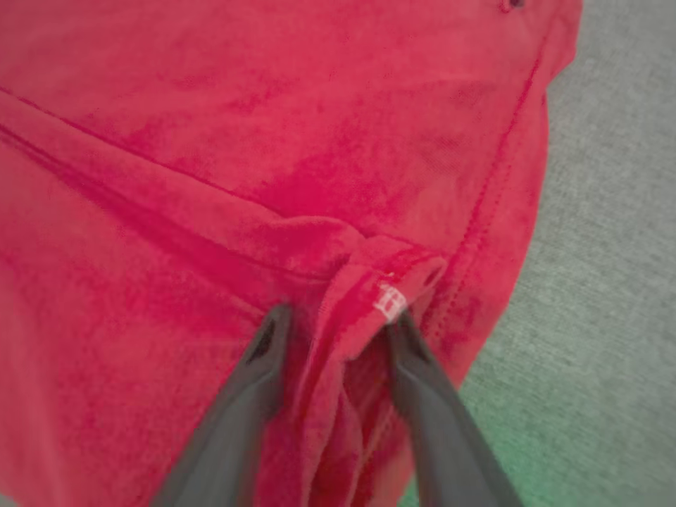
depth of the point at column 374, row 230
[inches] 4.2 inches
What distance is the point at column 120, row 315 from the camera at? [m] 0.101 metres
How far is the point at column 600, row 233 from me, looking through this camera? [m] 0.110 metres
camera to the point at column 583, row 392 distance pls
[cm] 9.7 centimetres
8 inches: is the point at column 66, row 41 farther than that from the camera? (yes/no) no
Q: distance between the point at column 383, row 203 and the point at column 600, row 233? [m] 0.068 metres
